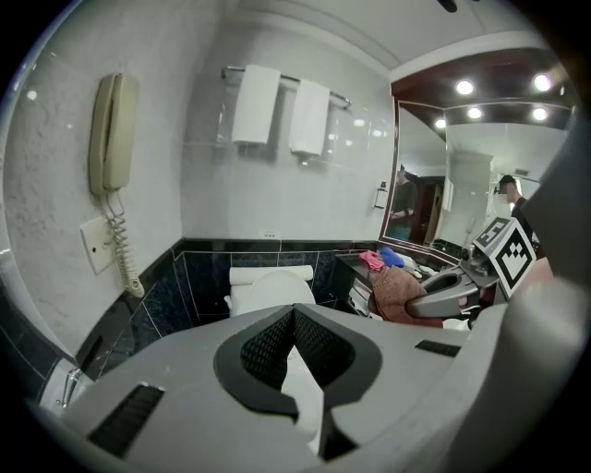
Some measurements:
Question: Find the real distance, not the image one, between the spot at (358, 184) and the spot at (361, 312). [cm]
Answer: 68.4 centimetres

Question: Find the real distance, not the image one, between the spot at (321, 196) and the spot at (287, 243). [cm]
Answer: 29.1 centimetres

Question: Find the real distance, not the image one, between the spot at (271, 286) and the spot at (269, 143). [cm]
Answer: 58.7 centimetres

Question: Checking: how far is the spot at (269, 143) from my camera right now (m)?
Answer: 0.527 metres

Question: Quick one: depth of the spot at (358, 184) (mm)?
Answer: 722 millimetres

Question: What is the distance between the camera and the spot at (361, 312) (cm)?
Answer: 59.9 centimetres

